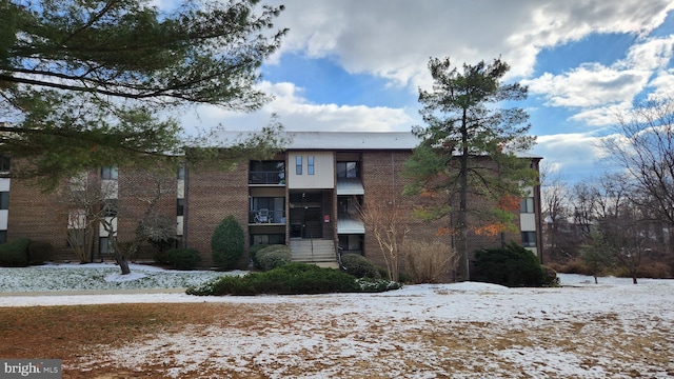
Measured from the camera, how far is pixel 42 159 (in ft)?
25.7

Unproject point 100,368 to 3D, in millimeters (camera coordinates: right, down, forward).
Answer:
(-2578, 1958, 4398)

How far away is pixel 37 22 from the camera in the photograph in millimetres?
5859

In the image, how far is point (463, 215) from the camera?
56.4 feet

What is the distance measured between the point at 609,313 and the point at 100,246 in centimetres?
2771

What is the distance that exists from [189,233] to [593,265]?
26.9 metres

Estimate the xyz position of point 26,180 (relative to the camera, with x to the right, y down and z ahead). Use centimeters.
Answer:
(-674, -19, 877)

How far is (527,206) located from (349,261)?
1539cm

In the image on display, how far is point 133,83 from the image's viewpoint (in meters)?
7.39

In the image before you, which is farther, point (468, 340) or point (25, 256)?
point (25, 256)

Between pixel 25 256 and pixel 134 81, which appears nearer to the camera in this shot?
pixel 134 81

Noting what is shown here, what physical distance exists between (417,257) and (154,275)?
13.6 metres

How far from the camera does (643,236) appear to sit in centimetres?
3103

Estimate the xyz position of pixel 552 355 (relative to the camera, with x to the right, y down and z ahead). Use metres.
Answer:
(2.60, 2.00, 4.86)

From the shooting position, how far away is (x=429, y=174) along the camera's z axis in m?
17.0

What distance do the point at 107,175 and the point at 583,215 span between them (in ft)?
146

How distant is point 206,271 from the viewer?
914 inches

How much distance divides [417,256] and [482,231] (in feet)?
17.9

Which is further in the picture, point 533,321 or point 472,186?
point 472,186

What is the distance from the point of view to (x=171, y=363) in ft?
14.9

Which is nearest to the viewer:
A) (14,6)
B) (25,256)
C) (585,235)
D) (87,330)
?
(14,6)

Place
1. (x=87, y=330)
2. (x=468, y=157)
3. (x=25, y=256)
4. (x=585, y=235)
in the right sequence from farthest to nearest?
(x=585, y=235)
(x=25, y=256)
(x=468, y=157)
(x=87, y=330)

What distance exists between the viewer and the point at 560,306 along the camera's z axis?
26.2ft
